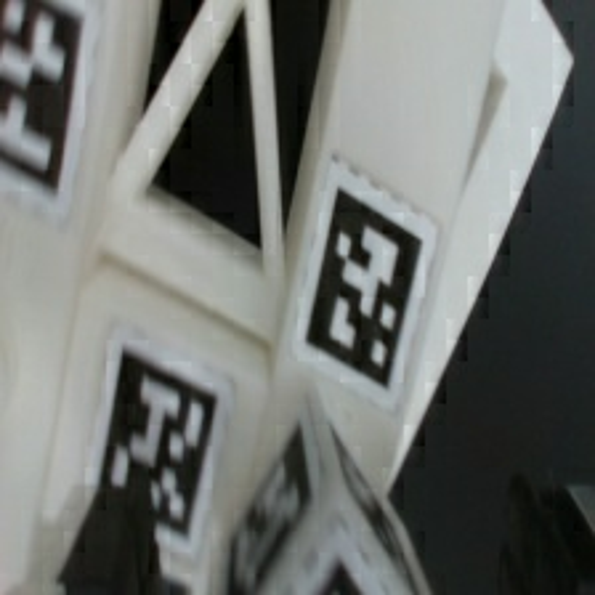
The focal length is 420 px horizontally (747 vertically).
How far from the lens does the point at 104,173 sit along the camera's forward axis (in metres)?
0.085

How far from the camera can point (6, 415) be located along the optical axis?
8.4 cm

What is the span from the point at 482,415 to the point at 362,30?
149 millimetres

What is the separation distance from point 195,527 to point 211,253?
0.034m

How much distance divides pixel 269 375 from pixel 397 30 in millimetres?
49

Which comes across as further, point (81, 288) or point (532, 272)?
point (532, 272)

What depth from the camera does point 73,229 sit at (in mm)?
82

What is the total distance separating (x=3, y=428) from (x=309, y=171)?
0.069 meters

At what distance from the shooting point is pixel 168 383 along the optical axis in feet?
0.290

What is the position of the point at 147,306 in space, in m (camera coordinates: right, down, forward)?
(-0.032, 0.002, 0.087)

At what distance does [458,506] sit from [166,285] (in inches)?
6.57

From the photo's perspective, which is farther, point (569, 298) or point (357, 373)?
point (569, 298)

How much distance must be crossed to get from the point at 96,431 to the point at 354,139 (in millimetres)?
64

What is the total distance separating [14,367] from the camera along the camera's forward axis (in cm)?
8.3

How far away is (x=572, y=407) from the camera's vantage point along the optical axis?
20.4cm

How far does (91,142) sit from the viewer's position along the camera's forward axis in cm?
8.0

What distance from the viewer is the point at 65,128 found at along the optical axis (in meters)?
0.079

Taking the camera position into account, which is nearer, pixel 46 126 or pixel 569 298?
pixel 46 126

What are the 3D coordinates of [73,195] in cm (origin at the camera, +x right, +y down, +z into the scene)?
(-4.4, -1.1, 8.1)

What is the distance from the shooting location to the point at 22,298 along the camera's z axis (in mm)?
82

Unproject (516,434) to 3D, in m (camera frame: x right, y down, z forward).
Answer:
(0.103, 0.038, 0.202)
